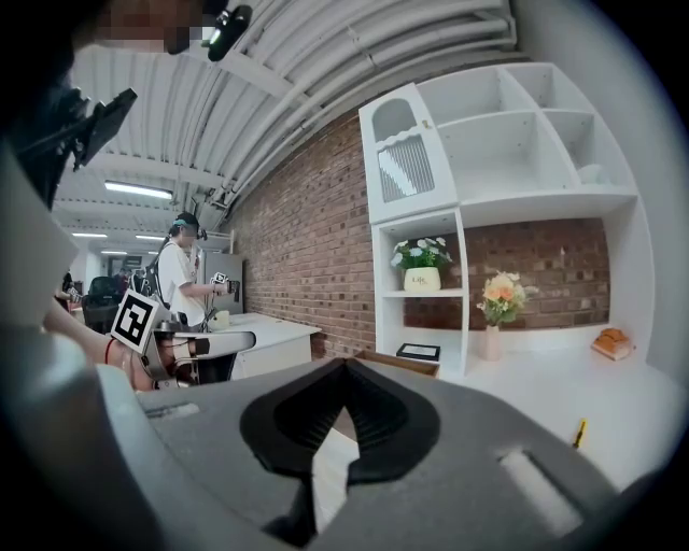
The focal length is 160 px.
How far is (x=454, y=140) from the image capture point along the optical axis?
1.464 feet

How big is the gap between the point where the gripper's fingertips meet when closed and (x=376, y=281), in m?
0.475

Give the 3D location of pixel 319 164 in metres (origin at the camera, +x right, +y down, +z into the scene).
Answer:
(-0.228, -0.973, 1.238)

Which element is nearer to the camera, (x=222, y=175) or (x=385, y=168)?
(x=385, y=168)

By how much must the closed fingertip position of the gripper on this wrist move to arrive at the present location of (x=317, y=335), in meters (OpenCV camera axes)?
(-0.209, 0.402, 1.074)

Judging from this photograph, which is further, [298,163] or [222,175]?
[222,175]

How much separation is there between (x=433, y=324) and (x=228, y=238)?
2983 millimetres

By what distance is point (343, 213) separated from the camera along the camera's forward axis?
1061 millimetres

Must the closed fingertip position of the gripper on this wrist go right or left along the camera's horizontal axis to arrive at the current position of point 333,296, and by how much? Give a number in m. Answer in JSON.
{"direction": "left", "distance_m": 0.076}

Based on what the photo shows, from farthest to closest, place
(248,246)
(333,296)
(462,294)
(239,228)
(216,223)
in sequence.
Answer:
1. (216,223)
2. (239,228)
3. (248,246)
4. (333,296)
5. (462,294)

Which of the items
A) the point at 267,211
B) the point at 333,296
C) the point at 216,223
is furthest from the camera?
the point at 216,223

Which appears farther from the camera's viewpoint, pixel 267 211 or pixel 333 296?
pixel 267 211

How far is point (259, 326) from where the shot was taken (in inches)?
46.17

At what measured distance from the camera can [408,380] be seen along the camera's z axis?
7.6 centimetres

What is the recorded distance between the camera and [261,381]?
0.221 ft

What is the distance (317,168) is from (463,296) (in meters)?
1.435

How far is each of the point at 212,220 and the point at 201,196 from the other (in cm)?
68.1

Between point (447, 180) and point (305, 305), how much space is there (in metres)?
1.193

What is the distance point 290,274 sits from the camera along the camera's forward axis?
55.06 inches

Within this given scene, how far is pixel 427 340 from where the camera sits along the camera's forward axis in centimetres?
63.3

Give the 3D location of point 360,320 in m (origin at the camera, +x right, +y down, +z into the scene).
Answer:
(0.090, 0.272, 0.966)

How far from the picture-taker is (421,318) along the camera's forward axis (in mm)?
743

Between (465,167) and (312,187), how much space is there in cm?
112.0

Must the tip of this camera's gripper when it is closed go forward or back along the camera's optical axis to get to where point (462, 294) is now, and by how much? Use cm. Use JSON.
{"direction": "forward", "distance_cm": 28.8}

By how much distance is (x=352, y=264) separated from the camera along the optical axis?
1.009m

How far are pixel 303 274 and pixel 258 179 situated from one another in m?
1.771

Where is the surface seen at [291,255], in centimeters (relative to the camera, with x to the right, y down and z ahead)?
(-48.5, -18.0, 140.0)
